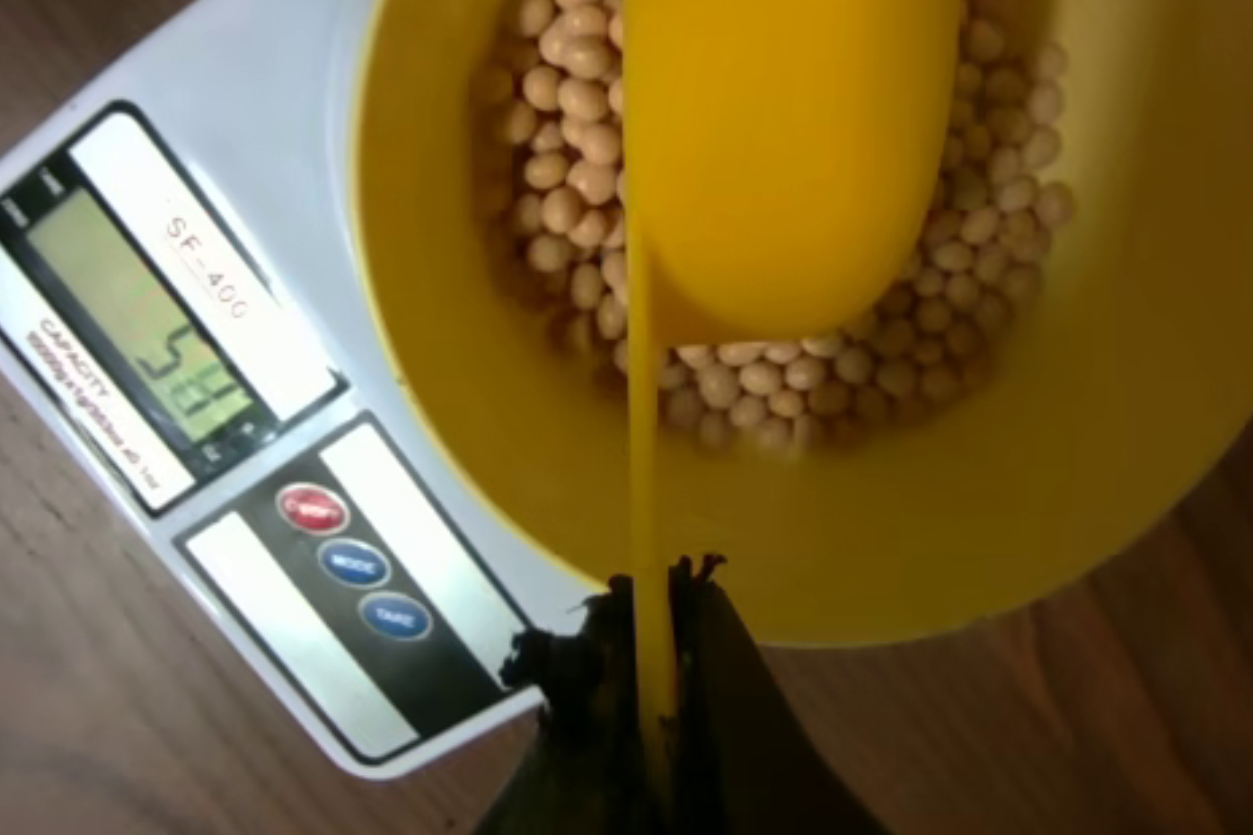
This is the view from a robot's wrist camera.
Query: Which way does the display travel if it's shoved outward, away from the photo's middle, left or right?
Result: Left.
Query: If I flick the display sideways toward whichever left-or-right border of the image is farthest, does it go left or right?
Result: Right.
